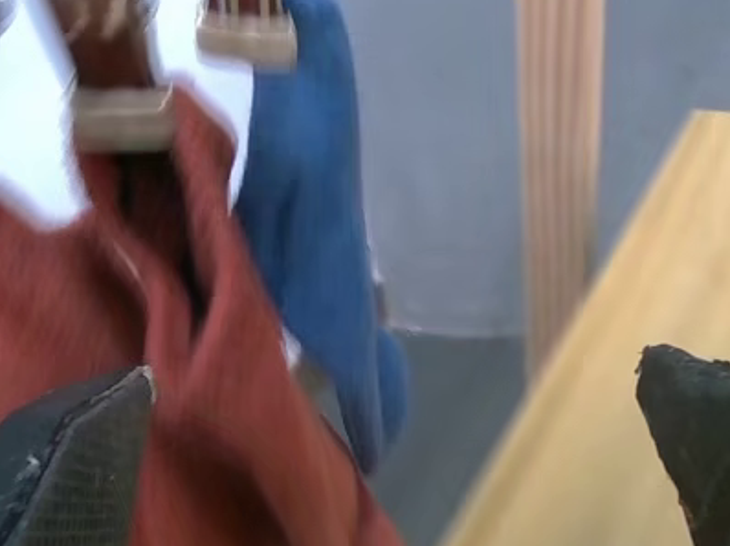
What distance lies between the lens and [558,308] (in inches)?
19.91

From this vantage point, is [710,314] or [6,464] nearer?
[6,464]

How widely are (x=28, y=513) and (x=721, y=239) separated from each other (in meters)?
0.405

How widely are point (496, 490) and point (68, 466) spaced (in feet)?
0.804

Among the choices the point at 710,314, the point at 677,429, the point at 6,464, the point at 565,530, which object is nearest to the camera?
the point at 6,464

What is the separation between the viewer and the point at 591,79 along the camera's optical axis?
1.325 feet

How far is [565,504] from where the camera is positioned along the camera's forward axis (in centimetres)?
27.9

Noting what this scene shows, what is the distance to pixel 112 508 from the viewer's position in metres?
0.083

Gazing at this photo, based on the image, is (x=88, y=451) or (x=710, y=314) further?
(x=710, y=314)

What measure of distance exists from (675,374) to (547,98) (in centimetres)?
34.9

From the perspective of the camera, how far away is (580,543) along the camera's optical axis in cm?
26.4

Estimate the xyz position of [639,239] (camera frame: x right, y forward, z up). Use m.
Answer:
(0.155, 0.417, 0.019)

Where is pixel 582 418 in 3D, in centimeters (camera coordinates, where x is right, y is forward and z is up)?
(9.5, 31.6, -6.4)

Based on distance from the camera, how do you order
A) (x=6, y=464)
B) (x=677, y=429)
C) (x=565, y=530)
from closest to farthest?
(x=6, y=464) < (x=677, y=429) < (x=565, y=530)

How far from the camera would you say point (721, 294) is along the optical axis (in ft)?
1.192

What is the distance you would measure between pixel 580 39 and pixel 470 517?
256mm

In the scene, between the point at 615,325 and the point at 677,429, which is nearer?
the point at 677,429

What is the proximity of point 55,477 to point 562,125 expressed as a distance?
39.6 cm

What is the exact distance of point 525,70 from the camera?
1.375ft

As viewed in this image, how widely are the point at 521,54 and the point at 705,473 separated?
363mm

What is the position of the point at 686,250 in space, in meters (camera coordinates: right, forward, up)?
(0.174, 0.399, 0.012)

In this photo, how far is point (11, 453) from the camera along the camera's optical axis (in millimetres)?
71

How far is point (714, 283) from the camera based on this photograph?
0.371 meters
